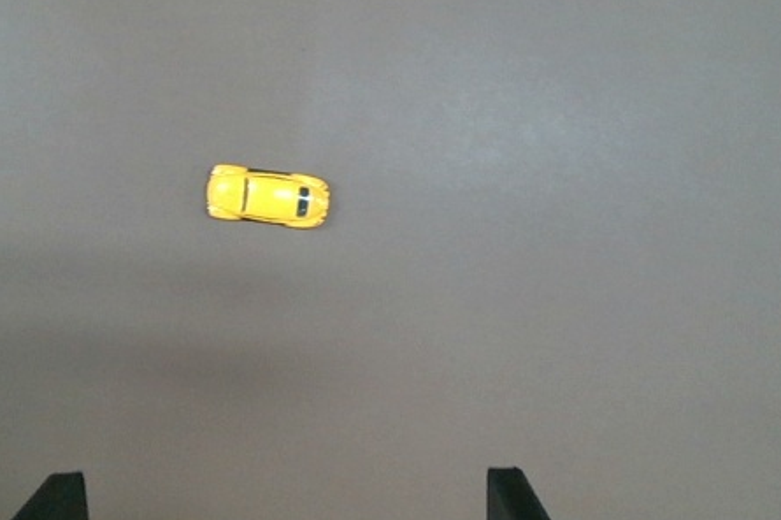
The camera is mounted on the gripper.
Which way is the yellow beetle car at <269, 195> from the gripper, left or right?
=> Left.
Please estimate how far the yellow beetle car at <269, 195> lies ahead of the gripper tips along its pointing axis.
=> 41.3 centimetres.
